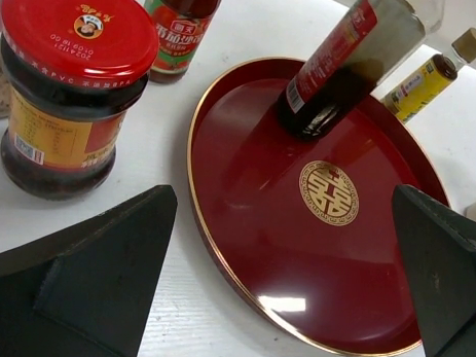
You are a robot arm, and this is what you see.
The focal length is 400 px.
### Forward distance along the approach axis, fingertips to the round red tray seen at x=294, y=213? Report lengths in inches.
4.0 in

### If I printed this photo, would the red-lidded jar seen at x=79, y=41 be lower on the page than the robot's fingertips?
no

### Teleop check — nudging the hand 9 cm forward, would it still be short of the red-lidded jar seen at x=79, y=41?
no

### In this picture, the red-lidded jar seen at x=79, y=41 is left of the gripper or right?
left

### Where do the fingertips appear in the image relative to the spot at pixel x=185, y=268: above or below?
above

